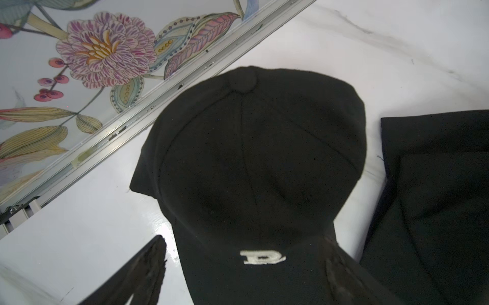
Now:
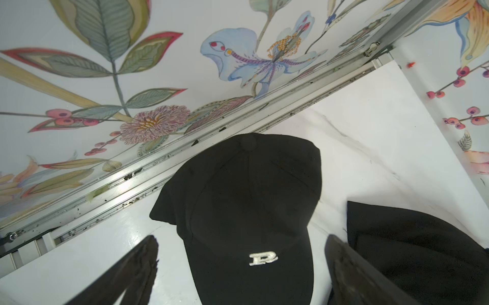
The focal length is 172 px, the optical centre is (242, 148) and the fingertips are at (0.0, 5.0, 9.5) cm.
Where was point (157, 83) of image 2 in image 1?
out of view
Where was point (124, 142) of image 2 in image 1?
[82, 84]
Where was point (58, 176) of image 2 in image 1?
[22, 134]
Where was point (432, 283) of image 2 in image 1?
out of view
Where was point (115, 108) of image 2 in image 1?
[21, 4]
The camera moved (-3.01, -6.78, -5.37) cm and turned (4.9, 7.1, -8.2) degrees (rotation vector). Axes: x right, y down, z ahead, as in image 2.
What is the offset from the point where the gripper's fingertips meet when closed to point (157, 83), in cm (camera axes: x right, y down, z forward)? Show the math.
Same point in image 1: out of view, so can't triangulate
Estimated depth ≈ 15.8 cm
Right of the camera ≈ -7.8 cm
Down from the camera ≈ -5.6 cm
Offset = (right, down, depth) - fingertips = (-7.8, -5.6, 15.8) - (0.0, 5.0, 9.5) = (-7.8, -10.6, 6.3) cm
Would closing now pinch that exact spot? no
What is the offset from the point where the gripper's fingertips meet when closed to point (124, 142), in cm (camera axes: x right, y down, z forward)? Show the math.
Same point in image 1: (82, 84)
Lens distortion: small
Without the rotation = (82, 84) rotated by (-4.9, -7.1, 8.2) degrees = (56, 68)
Shift in y = 68 - 142 = -74 px
Pixels from centre = 68 - 148 = -80 px
Depth = (focal length · move down - pixels from centre · move ahead) / shift = (172 · (-6.78) - (-80) · (-5.37)) / (-74) = (-1166.16 - 429.6) / (-74) = -1595.76 / (-74) = 21.6 cm
Right of the camera = (x - centre x) · depth / focal length = (124 - 242) · 21.6 / 172 = -14.8 cm
Down from the camera = (y - centre y) · depth / focal length = (142 - 148) · 21.6 / 172 = -0.8 cm
Offset = (right, down, depth) - fingertips = (-14.8, -0.8, 21.6) - (0.0, 5.0, 9.5) = (-14.8, -5.8, 12.1) cm
Would closing now pinch that exact spot? no
